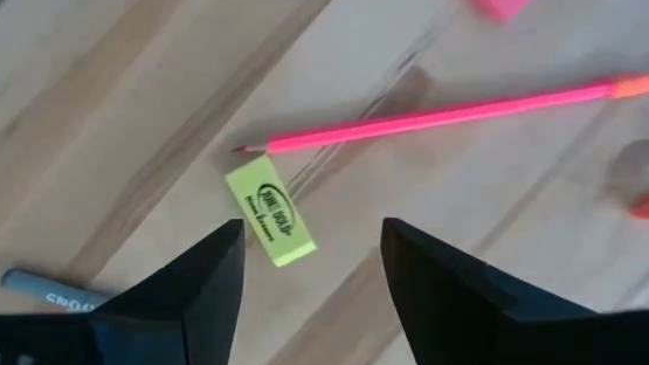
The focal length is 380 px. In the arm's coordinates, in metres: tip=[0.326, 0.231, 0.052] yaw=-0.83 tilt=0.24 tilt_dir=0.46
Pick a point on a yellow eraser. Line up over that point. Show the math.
Yellow eraser: at (255, 184)
Where the gripper would land: (297, 195)
Error right in the picture ≈ -0.018 m
Error up in the picture ≈ 0.006 m
Picture right, in the arm's axes = (cos(yaw), sin(yaw)) = (cos(-0.83), sin(-0.83)) = (0.675, -0.738)
Picture up, in the arm's axes = (-sin(yaw), cos(yaw)) = (0.738, 0.675)
Move = error right × picture right + error up × picture up = -0.018 × (0.675, -0.738) + 0.006 × (0.738, 0.675) = (-0.008, 0.017) m
New position = tip + move = (0.326, 0.231) + (-0.008, 0.017) = (0.318, 0.248) m
Length of the move = √((-0.008)² + 0.017²) = 0.019 m
Lined up before moving (within 0.02 m)? 0.019 < 0.02, so yes
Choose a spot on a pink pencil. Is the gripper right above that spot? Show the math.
Pink pencil: at (627, 87)
Where the gripper would land: (297, 195)
Error right in the picture ≈ 0.144 m
Error up in the picture ≈ 0.047 m
Picture right, in the arm's axes = (cos(yaw), sin(yaw)) = (cos(-0.83), sin(-0.83)) = (0.675, -0.738)
Picture up, in the arm's axes = (-sin(yaw), cos(yaw)) = (0.738, 0.675)
Move = error right × picture right + error up × picture up = 0.144 × (0.675, -0.738) + 0.047 × (0.738, 0.675) = (0.132, -0.075) m
New position = tip + move = (0.326, 0.231) + (0.132, -0.075) = (0.458, 0.156) m
Length of the move = √(0.132² + (-0.075)²) = 0.152 m
Lined up (within 0.02 m)? 0.152 ≥ 0.02, so no
